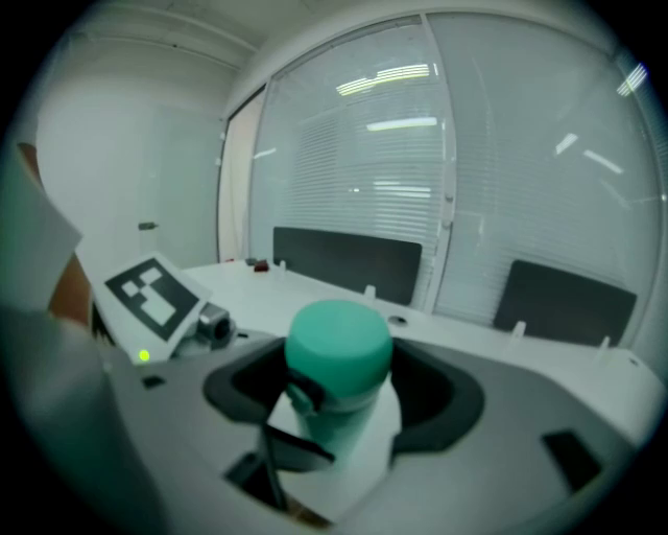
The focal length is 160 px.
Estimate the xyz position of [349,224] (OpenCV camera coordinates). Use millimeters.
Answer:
(51, -172, 671)

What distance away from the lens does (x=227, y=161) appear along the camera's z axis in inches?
61.60

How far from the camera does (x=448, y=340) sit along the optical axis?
380mm

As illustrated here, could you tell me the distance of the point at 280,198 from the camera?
0.888 m

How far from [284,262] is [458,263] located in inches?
32.99

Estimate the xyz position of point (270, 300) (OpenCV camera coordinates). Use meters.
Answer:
(-0.248, 0.138, 0.553)

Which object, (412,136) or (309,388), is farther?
(412,136)

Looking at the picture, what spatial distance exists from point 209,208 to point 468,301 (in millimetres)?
2415

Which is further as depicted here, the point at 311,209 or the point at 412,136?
the point at 311,209

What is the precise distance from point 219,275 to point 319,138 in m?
0.899

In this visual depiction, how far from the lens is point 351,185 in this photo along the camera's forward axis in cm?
63.9

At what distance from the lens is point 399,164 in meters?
0.522

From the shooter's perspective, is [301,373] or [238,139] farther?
[238,139]

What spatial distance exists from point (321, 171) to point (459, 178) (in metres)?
0.595

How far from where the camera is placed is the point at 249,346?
3.21 inches

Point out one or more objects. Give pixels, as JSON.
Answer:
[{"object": "glass walls", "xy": [522, 168]}]

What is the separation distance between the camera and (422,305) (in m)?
0.545

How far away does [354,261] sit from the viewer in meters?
0.640
